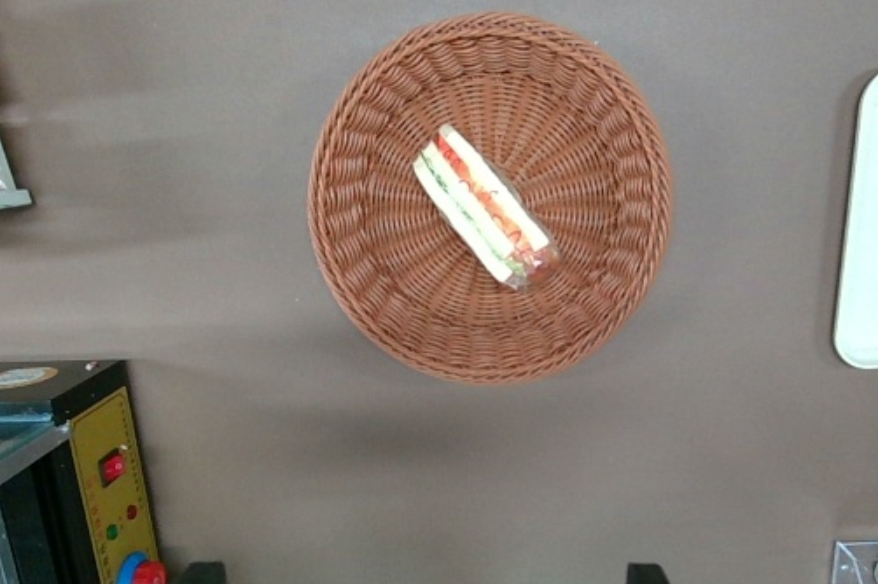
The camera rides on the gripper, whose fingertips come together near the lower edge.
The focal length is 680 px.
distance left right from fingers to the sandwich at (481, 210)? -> 0.014 m right
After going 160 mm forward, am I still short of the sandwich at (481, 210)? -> Yes
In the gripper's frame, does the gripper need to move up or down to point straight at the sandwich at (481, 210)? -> Up
